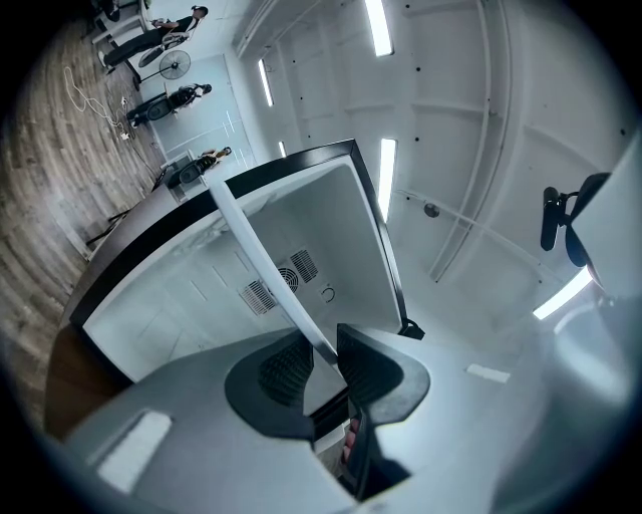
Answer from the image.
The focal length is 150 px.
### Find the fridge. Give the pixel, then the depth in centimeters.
column 330, row 232, 31.5 cm

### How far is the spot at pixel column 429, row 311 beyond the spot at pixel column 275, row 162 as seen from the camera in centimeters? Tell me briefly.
by 207.5 cm

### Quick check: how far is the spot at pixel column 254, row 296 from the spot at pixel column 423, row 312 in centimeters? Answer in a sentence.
They're about 285.5 cm apart.

